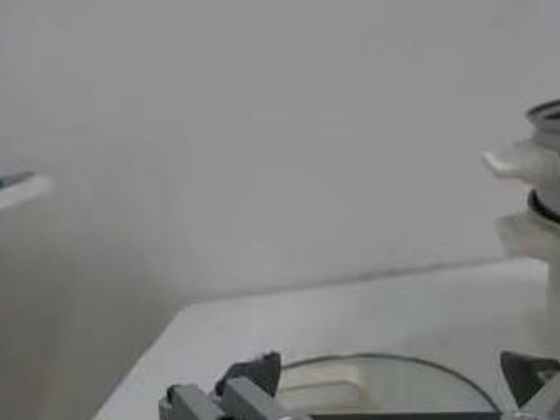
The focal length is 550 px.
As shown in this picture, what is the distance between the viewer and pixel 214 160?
0.74 meters

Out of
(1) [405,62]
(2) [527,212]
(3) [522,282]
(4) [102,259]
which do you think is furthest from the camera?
(4) [102,259]

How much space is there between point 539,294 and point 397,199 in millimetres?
219

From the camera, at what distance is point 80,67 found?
2.438 ft

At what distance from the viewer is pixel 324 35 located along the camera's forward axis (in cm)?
68.1

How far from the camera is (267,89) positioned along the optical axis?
708mm

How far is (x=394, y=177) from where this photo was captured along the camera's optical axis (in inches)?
27.82

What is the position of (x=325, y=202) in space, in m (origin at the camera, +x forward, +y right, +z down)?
(0.729, 0.063, -0.010)

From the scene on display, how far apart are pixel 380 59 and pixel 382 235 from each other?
228mm

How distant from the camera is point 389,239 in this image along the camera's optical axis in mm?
727

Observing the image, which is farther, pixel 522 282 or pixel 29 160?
pixel 29 160

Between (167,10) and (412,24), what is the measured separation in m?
0.30

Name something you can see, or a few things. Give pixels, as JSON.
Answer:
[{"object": "cover", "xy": [375, 380]}]

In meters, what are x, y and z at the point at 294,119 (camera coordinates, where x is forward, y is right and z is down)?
(0.711, 0.021, -0.115)

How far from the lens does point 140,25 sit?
0.72m

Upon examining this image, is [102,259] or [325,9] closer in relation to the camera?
[325,9]

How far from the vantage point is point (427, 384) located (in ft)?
1.50

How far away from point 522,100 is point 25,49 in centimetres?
63.0
